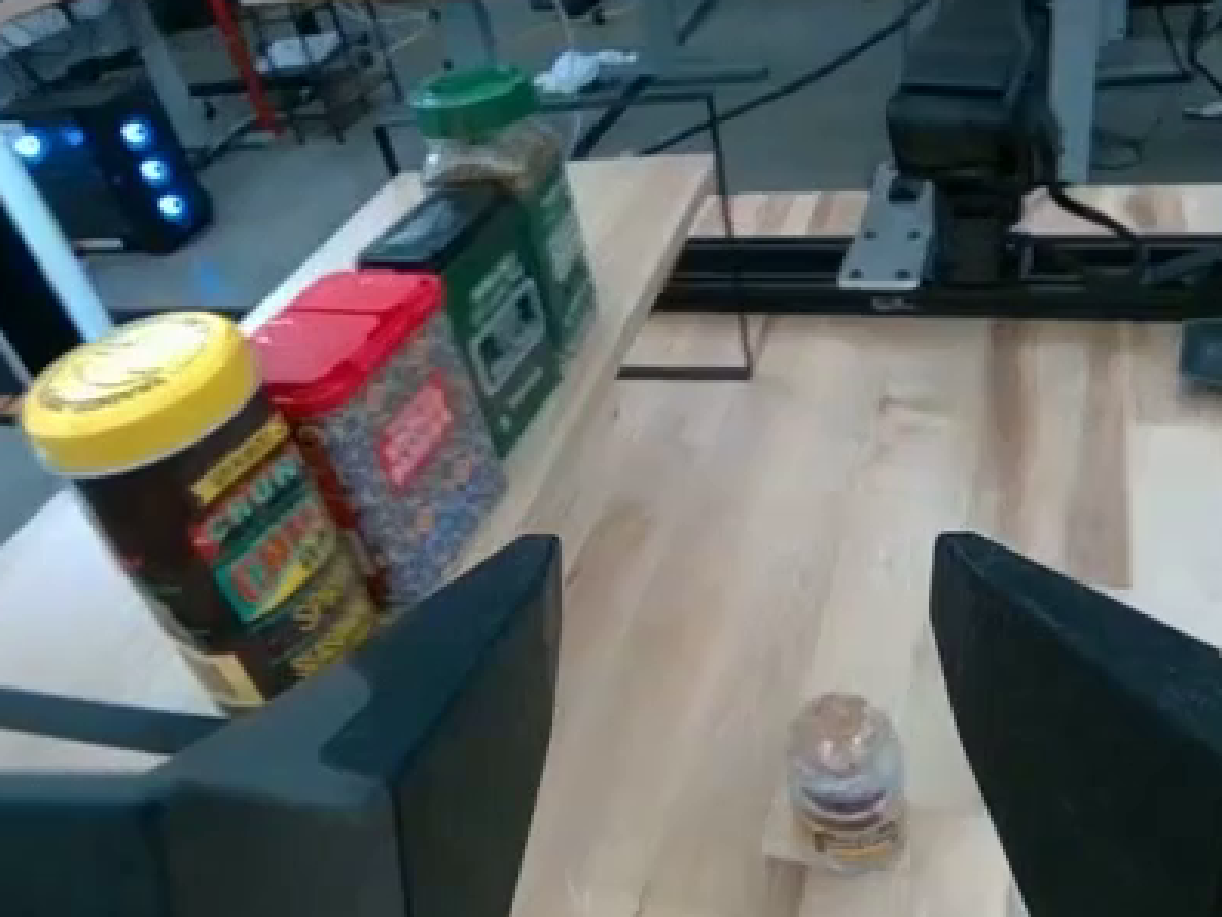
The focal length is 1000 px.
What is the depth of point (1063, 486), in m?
0.504
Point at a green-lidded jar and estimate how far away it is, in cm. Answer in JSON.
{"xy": [495, 146], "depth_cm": 34.9}
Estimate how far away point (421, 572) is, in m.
0.296
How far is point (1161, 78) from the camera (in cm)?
285.0
